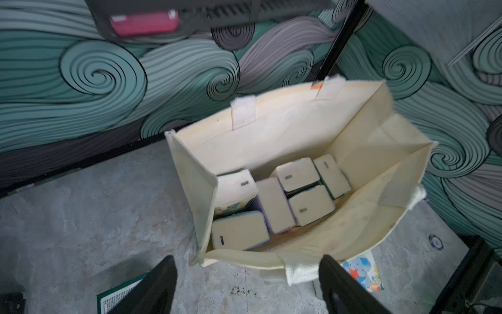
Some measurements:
Query: What planar nudge makes the fingers point straight at the bag at x=335, y=117? (in inches)
Result: right 7 in, then up 0 in
Query: If the gripper moves 4.6 in in the direction it points, is it still short of the bag at x=335, y=117, or not?
Result: yes
